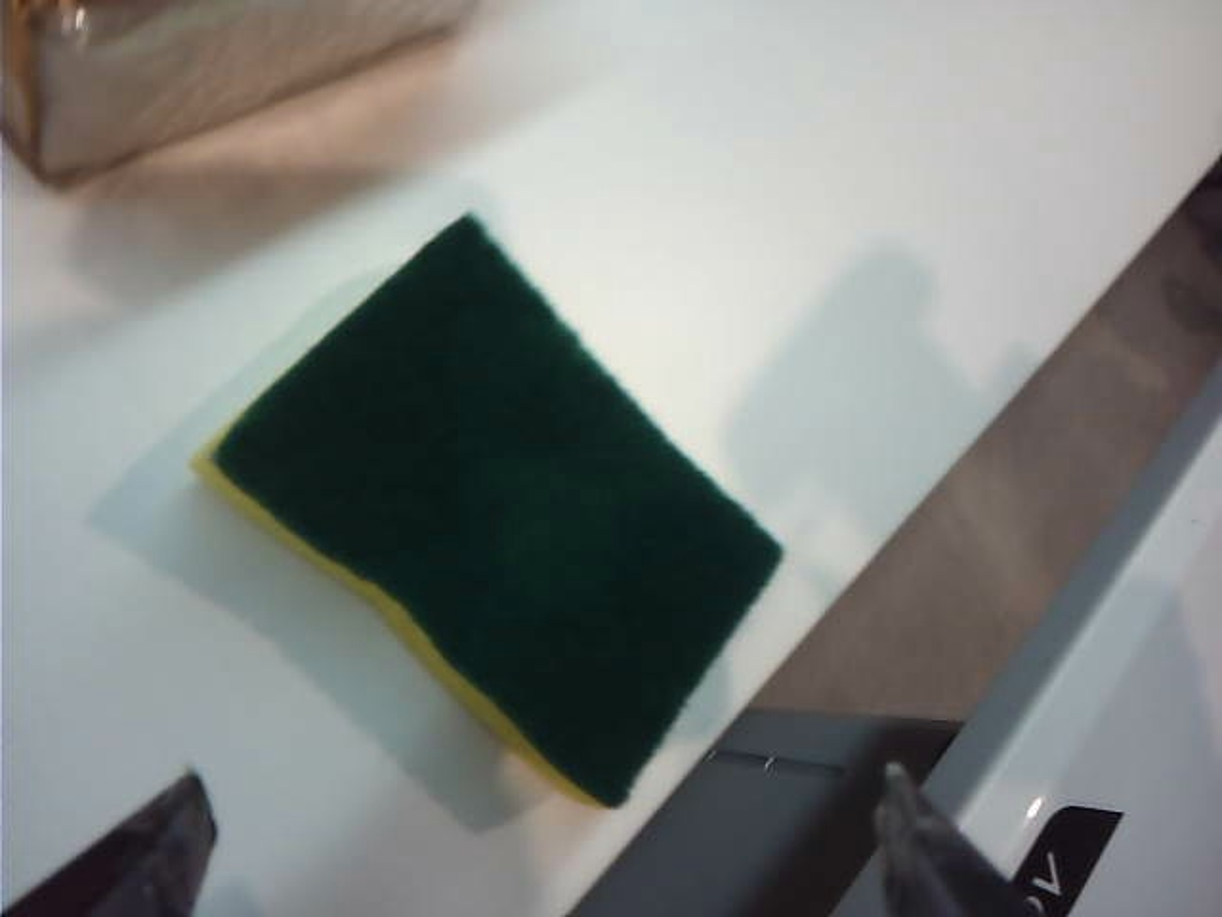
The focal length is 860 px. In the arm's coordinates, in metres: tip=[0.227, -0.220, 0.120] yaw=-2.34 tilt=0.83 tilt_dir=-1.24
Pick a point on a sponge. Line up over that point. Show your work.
Sponge: at (447, 453)
Going straight down, the gripper lands at: (371, 730)
Offset right in the picture ≈ 0.003 m
Offset up in the picture ≈ 0.053 m
Picture right, in the arm's axes = (cos(yaw), sin(yaw)) = (cos(-2.34), sin(-2.34)) = (-0.696, -0.718)
Picture up, in the arm's axes = (-sin(yaw), cos(yaw)) = (0.718, -0.696)
Move = offset right × picture right + offset up × picture up = 0.003 × (-0.696, -0.718) + 0.053 × (0.718, -0.696) = (0.036, -0.039) m
Goal = tip + move = (0.227, -0.220) + (0.036, -0.039) = (0.263, -0.259) m
Distance to move = √(0.036² + (-0.039)²) = 0.053 m
Lined up before moving (within 0.02 m)? 0.053 ≥ 0.02, so no
